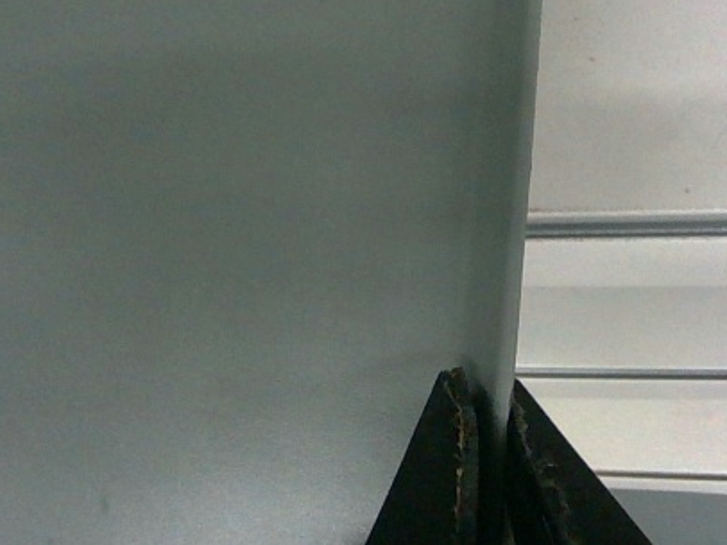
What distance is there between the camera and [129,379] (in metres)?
0.120

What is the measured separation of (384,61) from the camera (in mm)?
120

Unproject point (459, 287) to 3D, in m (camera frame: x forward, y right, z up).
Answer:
(0.107, 0.014, -0.002)

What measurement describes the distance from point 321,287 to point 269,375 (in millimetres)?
16

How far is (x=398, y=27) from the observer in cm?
12.1

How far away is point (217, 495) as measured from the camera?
11.3 cm

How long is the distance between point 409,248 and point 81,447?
62 millimetres

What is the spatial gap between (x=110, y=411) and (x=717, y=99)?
22.2 cm

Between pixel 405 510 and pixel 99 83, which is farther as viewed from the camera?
pixel 99 83

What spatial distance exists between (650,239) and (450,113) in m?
0.144

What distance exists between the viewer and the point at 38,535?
11.9 cm

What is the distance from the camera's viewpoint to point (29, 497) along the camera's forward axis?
120mm

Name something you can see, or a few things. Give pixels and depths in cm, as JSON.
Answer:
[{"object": "tray", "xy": [162, 153], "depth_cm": 12.7}]

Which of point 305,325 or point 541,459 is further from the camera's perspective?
point 305,325

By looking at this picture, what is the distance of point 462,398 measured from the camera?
0.294ft

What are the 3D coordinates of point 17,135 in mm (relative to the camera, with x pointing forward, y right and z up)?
(135, -64, 26)

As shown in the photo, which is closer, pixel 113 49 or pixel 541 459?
pixel 541 459

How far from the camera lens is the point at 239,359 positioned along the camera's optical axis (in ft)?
0.379
